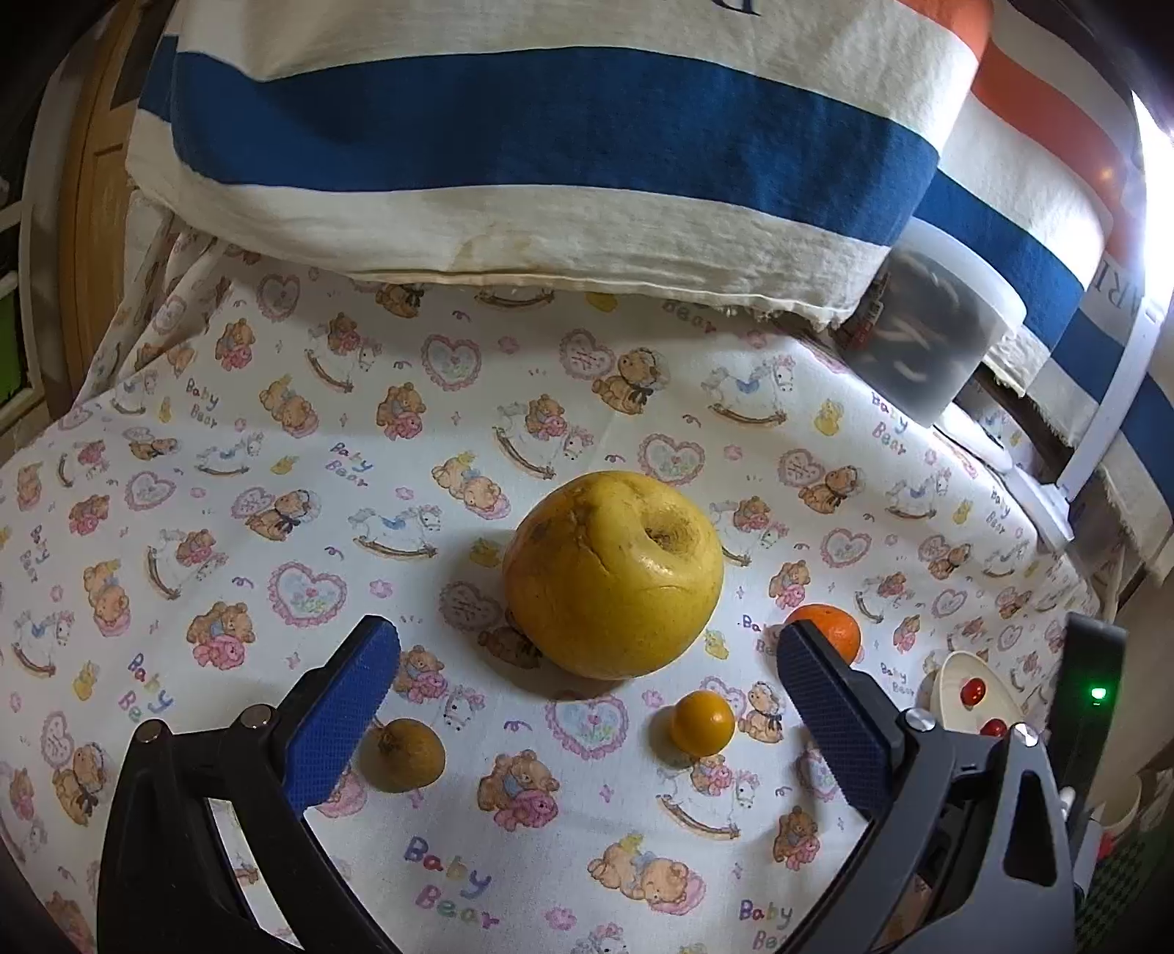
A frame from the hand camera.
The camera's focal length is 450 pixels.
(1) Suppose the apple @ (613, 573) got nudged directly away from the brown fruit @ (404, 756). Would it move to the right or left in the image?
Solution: right
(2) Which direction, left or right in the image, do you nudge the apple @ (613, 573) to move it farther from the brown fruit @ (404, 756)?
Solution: right
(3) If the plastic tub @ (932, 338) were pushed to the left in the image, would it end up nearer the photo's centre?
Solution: yes
